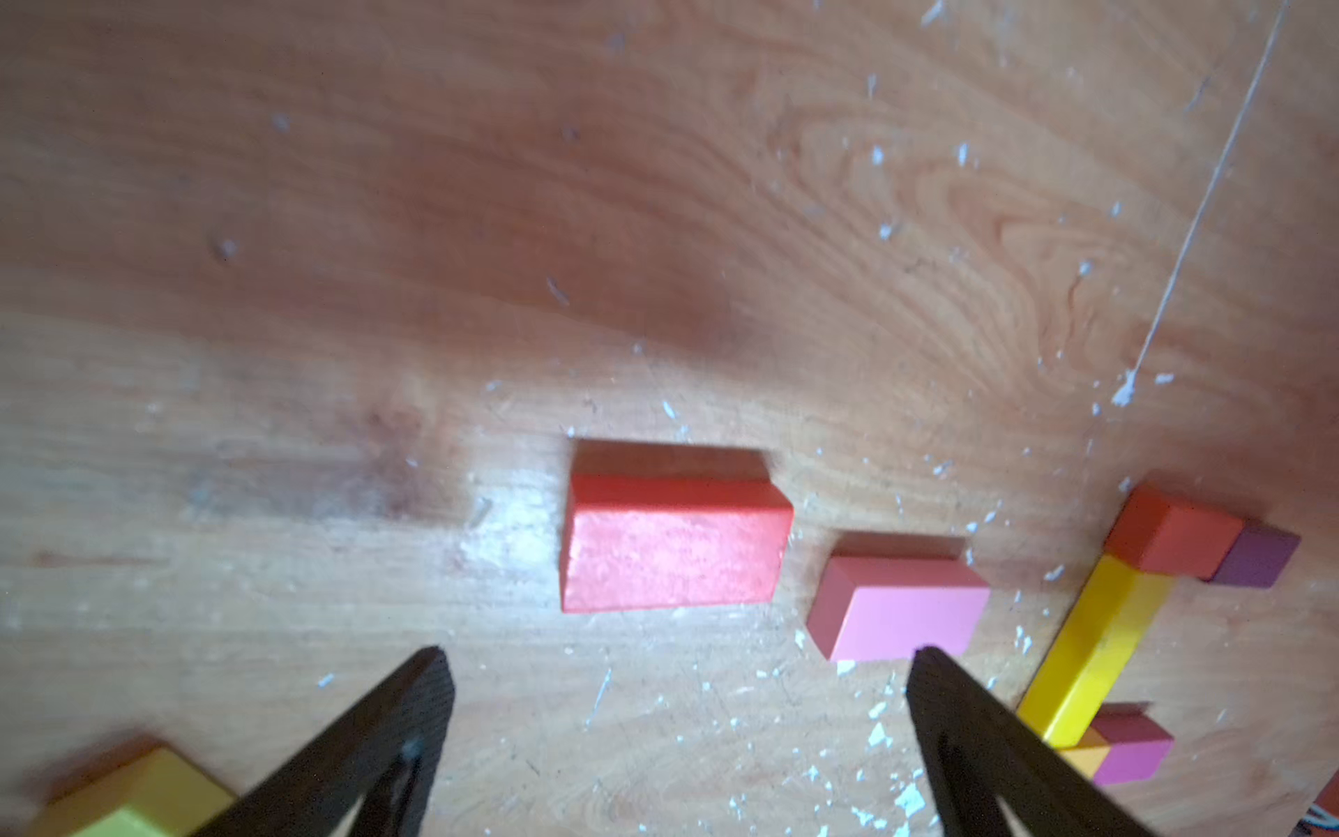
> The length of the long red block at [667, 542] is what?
Probably 6.0cm.
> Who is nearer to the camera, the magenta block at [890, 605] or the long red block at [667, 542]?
Pretty sure it's the long red block.
